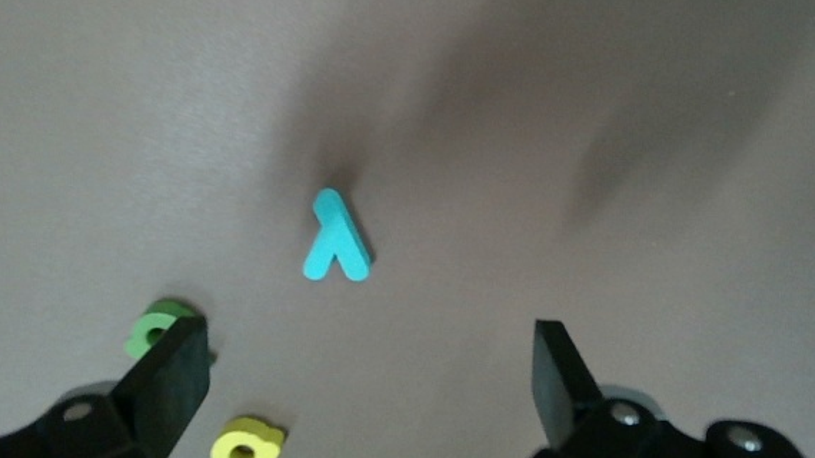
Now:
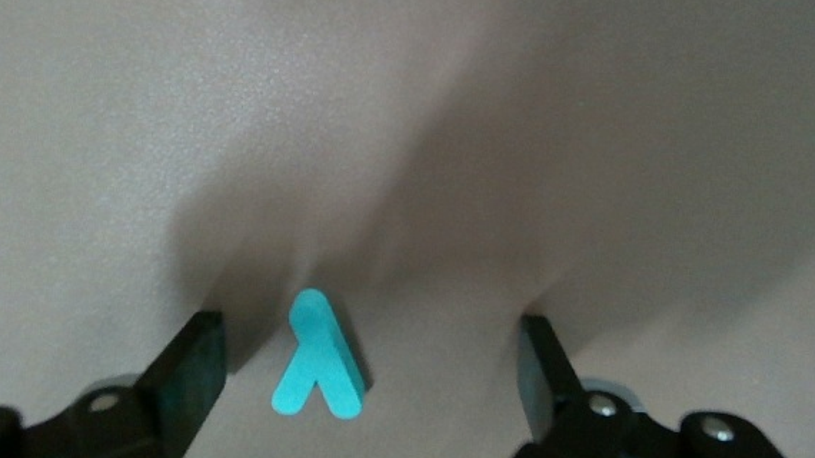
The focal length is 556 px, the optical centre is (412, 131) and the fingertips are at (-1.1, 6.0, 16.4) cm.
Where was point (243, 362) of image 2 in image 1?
[280, 240]
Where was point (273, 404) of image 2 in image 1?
[304, 272]
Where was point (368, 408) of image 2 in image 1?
[373, 275]
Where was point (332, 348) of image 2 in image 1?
[345, 230]
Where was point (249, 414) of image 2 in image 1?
[286, 279]
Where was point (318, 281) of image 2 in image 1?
[334, 182]
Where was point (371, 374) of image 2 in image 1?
[374, 250]
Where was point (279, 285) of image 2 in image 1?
[305, 185]
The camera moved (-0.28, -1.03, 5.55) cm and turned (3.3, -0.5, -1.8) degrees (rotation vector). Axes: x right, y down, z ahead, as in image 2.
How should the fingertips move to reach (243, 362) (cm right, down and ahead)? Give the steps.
Same point in image 1: (280, 240)
Lens distortion: small
Corrected for the turn = (280, 240) rotated by (-3.3, 0.5, 1.8) degrees = (280, 269)
Shift in y = 269 - 362 = -93 px
Pixels from centre = 269 - 131 = 138 px
Depth = (focal length * move down - pixels from centre * move ahead) / shift = (556 * (-1.03) - 138 * 5.55) / (-93) = (-572.68 - 765.9) / (-93) = -1338.58 / (-93) = 14.4 cm
Right of the camera = (x - centre x) * depth / focal length = (243 - 412) * 14.4 / 556 = -4.4 cm
Down from the camera = (y - centre y) * depth / focal length = (362 - 131) * 14.4 / 556 = 6.0 cm
From the fingertips = (right, down, depth) - fingertips = (-4.4, 6.0, 14.4) - (-1.1, 6.0, 16.4) = (-3.3, 0.0, -2.0) cm
Between the fingers? maybe
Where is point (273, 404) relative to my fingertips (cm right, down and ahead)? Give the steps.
Same point in image 1: (304, 272)
Lens distortion: small
Corrected for the turn = (304, 272) rotated by (-3.3, 0.5, 1.8) degrees = (302, 303)
Shift in y = 303 - 404 = -101 px
Pixels from centre = 303 - 131 = 172 px
Depth = (focal length * move down - pixels from centre * move ahead) / shift = (556 * (-1.03) - 172 * 5.55) / (-101) = (-572.68 - 954.6) / (-101) = -1527.28 / (-101) = 15.1 cm
Right of the camera = (x - centre x) * depth / focal length = (273 - 412) * 15.1 / 556 = -3.8 cm
Down from the camera = (y - centre y) * depth / focal length = (404 - 131) * 15.1 / 556 = 7.4 cm
From the fingertips = (right, down, depth) - fingertips = (-3.8, 7.4, 15.1) - (-1.1, 6.0, 16.4) = (-2.7, 1.4, -1.3) cm
Between the fingers? maybe
